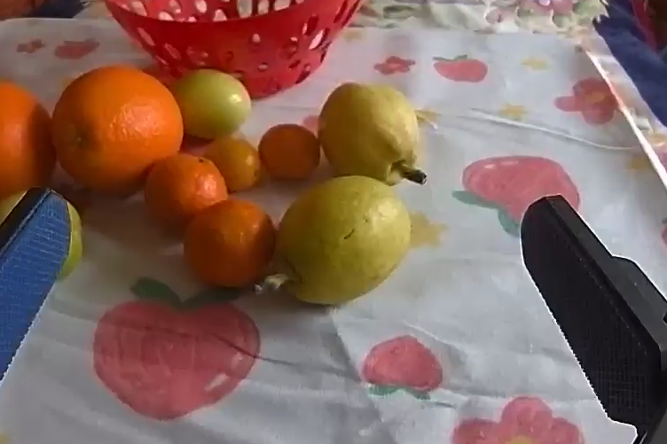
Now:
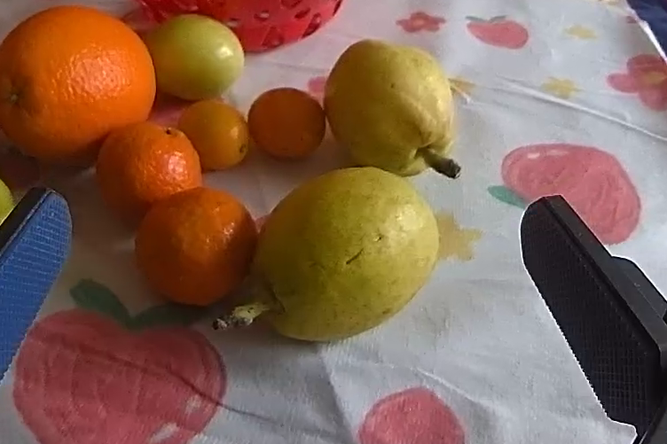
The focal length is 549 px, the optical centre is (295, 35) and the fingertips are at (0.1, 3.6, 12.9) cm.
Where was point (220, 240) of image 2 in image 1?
[250, 233]
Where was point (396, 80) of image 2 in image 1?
[373, 112]
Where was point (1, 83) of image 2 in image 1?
[66, 129]
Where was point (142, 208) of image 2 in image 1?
[186, 219]
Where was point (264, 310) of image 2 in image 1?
[287, 280]
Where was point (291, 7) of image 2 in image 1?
[285, 59]
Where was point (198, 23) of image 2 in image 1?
[212, 76]
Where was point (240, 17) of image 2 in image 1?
[244, 69]
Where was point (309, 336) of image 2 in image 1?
[320, 300]
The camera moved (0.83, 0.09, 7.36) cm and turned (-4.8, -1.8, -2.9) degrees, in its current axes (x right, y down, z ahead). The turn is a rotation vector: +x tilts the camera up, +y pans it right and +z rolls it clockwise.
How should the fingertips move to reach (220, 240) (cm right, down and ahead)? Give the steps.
Match in image 1: (250, 233)
Lens distortion: small
With the camera's turn undone = (250, 233) rotated by (4.8, 1.8, 2.9) degrees = (260, 180)
Disparity in y = 180 − 240 = -60 px
Pixels from centre = 180 − 35 = 145 px
Depth = (focal length × move down − pixels from centre × move ahead) ÷ disparity = (549 × 0.09 − 145 × 7.36) ÷ (-60) = (49.41 − 1067.2) ÷ (-60) = -1017.79 ÷ (-60) = 17.0 cm
Right of the camera ≈ -2.5 cm
Down from the camera ≈ 6.8 cm
From the fingertips = (right, down, depth) − fingertips = (-2.5, 6.8, 17.0) − (0.1, 3.6, 12.9) = (-2.6, 3.2, 4.1) cm
Between the fingers? no
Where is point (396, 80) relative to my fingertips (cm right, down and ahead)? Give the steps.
Match in image 1: (373, 112)
Lens distortion: too large to triangulate
Depth ≈ 23.7 cm
Right of the camera ≈ 4.5 cm
Down from the camera ≈ 2.0 cm
From the fingertips = (right, down, depth) − fingertips = (4.5, 2.0, 23.7) − (0.1, 3.6, 12.9) = (4.4, -1.6, 10.8) cm
Between the fingers? no
